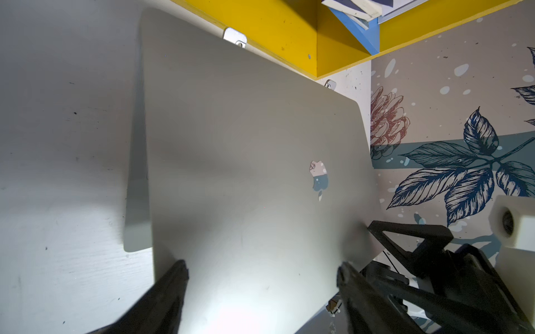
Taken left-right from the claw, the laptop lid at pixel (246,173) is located 13 millimetres to the left.
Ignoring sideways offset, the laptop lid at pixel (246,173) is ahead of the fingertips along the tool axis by 56 millimetres.
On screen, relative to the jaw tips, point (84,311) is lower.
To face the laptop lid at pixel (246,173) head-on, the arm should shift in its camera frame up.
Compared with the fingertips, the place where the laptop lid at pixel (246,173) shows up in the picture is higher.
